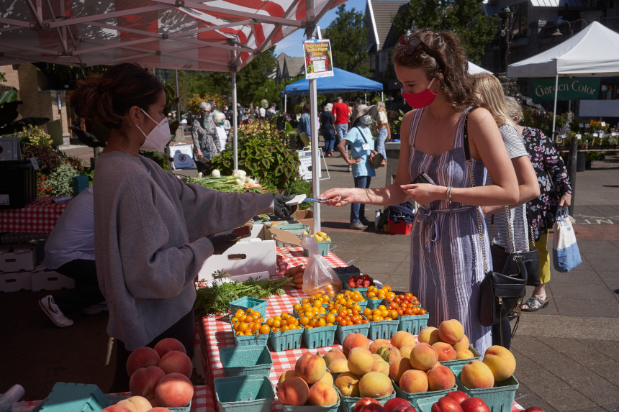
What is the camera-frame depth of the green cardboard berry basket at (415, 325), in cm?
250.6
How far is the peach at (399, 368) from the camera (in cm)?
181.7
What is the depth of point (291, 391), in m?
1.66
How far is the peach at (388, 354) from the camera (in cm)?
194.3
